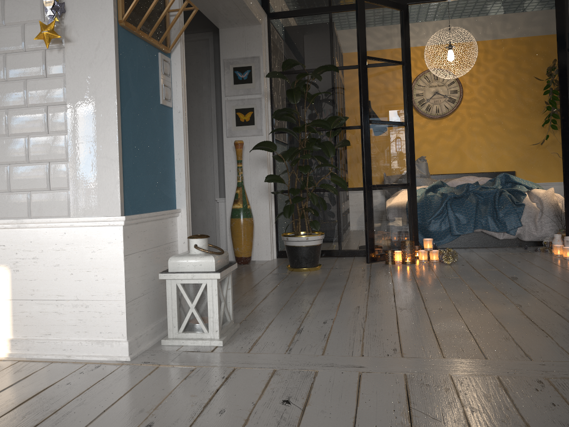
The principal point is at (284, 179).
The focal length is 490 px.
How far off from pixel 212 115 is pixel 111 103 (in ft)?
9.94

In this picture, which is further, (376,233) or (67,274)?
(376,233)

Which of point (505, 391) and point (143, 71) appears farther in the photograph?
point (143, 71)

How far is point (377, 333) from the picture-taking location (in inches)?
89.1

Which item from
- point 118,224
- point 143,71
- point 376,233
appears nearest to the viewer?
point 118,224

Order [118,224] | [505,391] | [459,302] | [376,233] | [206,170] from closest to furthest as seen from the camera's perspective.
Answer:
[505,391] → [118,224] → [459,302] → [376,233] → [206,170]

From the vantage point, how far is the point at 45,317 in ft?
6.94

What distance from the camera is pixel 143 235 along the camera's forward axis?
87.3 inches

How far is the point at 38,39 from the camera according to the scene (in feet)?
6.68

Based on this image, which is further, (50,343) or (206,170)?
(206,170)

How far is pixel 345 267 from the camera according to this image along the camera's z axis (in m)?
4.10

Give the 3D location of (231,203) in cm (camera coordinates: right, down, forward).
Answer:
(-50, 23, 470)

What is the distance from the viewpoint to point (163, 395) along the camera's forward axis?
167 centimetres

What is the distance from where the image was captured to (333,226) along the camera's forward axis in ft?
15.3

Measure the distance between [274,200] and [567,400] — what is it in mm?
3404

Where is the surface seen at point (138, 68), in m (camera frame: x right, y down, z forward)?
(-0.67, -0.51, 2.24)

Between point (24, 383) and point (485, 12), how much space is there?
692cm

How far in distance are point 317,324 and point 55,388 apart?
118 centimetres

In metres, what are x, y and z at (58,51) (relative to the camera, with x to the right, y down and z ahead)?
(-0.96, -0.54, 2.08)

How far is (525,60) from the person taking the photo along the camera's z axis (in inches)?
269

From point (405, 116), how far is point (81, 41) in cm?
311

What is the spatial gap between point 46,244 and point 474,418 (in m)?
1.77

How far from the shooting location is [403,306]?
2.73 m
